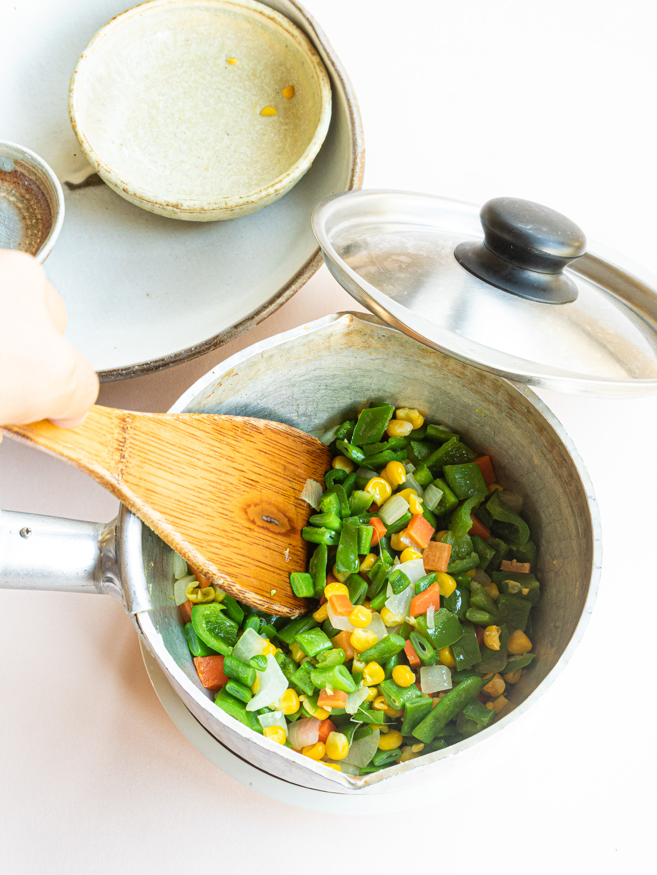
Measured end to end, the green bean piece located at (x=448, y=708) is approximately 3.8 cm.
The black lid knob is roughly 4.9 cm across.
The width across the green bean piece located at (x=448, y=708) works out to 0.9 cm.
The black lid knob located at (x=524, y=250) and the green bean piece located at (x=448, y=708) are 19.7 cm apart.
